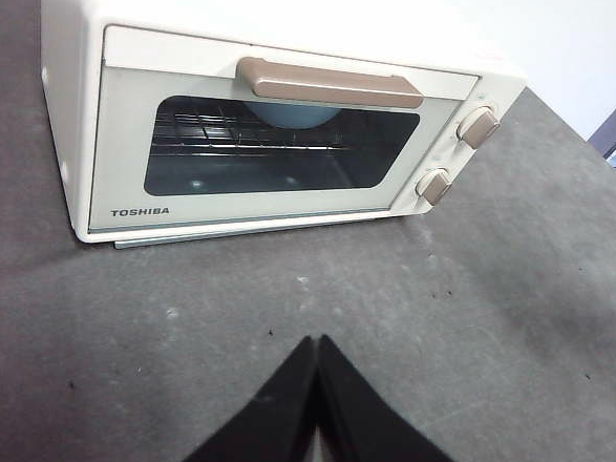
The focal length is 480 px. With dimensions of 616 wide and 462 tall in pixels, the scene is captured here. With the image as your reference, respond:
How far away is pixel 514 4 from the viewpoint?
39.86 inches

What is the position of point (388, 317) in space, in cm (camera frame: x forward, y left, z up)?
(45.1, -7.7, -8.3)

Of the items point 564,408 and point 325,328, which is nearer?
point 325,328

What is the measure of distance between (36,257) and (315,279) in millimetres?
230

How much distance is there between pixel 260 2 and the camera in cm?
30.7

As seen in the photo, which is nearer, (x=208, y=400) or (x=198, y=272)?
(x=208, y=400)

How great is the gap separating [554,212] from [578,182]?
0.159 meters

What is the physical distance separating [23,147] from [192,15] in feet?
0.851

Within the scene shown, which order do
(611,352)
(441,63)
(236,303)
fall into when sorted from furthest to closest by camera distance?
(611,352), (236,303), (441,63)

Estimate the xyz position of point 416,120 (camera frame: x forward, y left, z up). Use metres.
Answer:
(0.405, -0.092, 0.094)

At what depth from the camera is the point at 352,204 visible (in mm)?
473

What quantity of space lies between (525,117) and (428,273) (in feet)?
1.949

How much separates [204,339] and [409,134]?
24.4 centimetres

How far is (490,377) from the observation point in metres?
0.446

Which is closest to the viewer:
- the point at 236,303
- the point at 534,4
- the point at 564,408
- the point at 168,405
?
the point at 168,405

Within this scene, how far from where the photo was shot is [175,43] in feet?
0.862

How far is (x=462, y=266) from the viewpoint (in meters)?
0.546

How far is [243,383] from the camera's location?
0.355 m

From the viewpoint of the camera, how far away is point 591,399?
47.5cm

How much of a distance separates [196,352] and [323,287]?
0.138m

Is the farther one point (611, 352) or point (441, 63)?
point (611, 352)

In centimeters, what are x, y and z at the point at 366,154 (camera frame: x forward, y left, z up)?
(41.9, -5.2, 6.7)

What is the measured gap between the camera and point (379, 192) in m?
0.477
